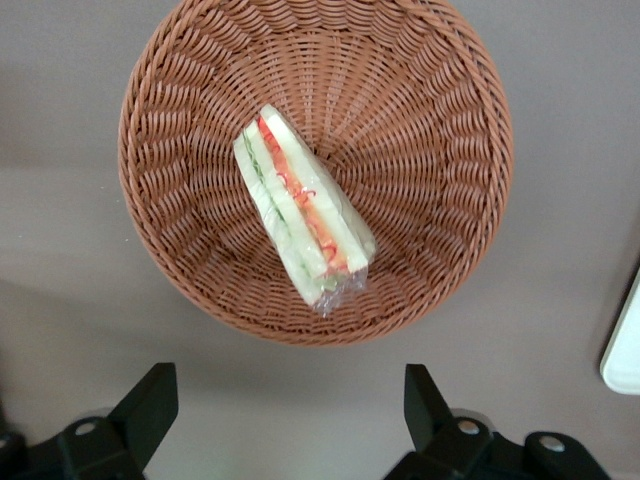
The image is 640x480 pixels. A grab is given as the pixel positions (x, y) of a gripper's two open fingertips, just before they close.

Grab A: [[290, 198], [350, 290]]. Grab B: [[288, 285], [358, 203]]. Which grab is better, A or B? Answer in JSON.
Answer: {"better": "B", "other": "slips"}

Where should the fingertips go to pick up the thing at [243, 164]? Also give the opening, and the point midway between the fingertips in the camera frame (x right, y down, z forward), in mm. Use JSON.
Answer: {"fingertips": [[271, 268], [366, 209]], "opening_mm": 77, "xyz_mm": [-4, -3, 259]}

